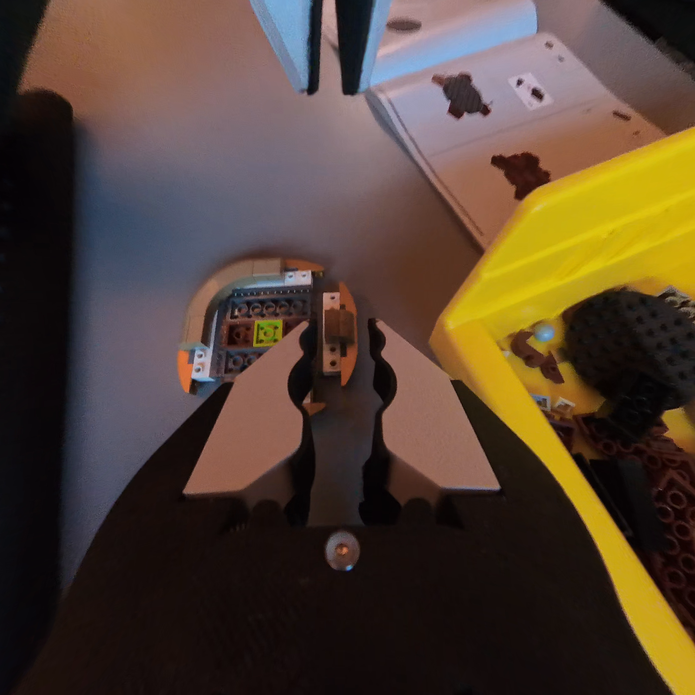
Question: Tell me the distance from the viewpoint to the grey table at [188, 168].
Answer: The scene depth at the grey table at [188, 168] is 0.228 m.

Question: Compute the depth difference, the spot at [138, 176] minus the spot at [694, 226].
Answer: The spot at [138, 176] is farther from the camera than the spot at [694, 226] by 0.098 m.

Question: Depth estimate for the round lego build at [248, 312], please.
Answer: The estimated depth of the round lego build at [248, 312] from the camera is 0.169 m.

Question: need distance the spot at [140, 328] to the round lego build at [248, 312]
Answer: As the crow flies, the spot at [140, 328] to the round lego build at [248, 312] is 0.072 m.

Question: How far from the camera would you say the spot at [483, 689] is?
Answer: The distance between the camera and the spot at [483, 689] comes out to 0.037 m.

